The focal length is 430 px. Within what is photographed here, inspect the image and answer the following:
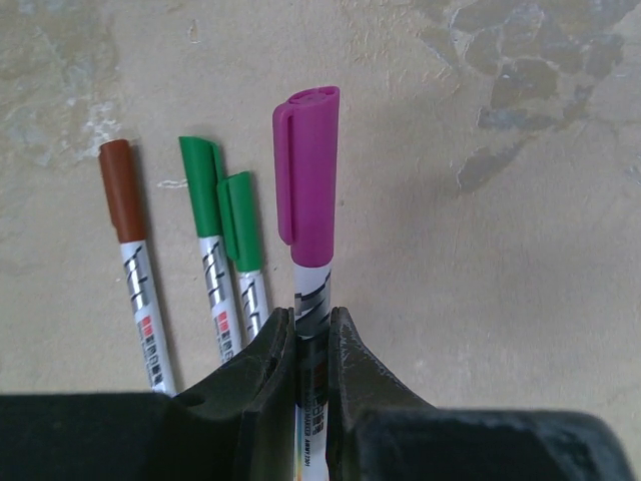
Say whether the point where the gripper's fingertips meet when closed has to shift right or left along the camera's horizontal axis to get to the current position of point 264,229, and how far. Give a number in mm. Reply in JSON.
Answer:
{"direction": "left", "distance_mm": 23}

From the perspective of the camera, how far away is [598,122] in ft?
0.60

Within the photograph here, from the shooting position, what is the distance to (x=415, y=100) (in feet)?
0.60

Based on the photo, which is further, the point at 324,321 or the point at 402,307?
the point at 402,307

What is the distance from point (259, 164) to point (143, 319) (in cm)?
8.2

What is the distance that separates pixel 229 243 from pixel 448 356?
0.11 meters

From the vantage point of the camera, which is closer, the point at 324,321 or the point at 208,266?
the point at 324,321

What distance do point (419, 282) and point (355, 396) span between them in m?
0.12

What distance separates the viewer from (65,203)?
0.19 metres

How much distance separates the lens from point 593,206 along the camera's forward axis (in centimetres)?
18.6

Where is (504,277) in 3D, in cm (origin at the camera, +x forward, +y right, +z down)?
(19.0, 8.3, 1.6)

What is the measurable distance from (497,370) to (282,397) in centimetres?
15.3

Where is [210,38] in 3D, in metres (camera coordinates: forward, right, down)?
(0.182, -0.046, -0.084)

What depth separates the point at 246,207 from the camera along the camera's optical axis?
180 millimetres

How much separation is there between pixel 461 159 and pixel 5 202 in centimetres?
19.8

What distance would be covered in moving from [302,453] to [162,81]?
155 mm

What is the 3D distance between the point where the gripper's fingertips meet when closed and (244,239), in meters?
0.05

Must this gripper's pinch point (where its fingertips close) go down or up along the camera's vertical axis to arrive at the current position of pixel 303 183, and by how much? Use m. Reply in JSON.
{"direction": "up", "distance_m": 0.038}

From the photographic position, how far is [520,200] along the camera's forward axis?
0.612ft

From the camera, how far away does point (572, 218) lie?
0.614 ft

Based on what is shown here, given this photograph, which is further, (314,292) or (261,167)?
(261,167)

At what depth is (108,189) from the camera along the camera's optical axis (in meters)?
0.18

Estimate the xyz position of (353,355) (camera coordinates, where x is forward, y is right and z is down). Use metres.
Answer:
(0.098, 0.007, 0.026)

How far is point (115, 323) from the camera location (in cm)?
19.5

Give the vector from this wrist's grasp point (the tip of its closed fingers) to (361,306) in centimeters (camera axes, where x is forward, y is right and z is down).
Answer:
(4.4, 1.9, 0.4)
